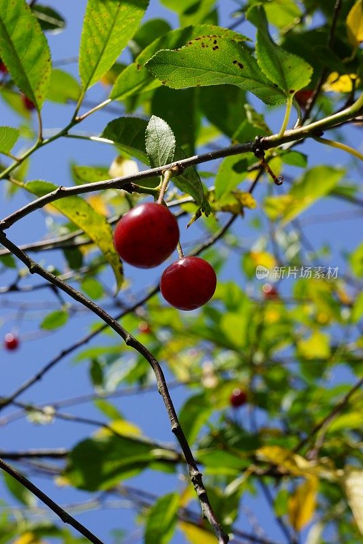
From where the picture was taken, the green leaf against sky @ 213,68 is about 240 mm away.
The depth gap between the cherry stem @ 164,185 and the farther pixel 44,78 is 57 mm.
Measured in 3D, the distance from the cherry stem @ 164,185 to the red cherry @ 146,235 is 14 mm.
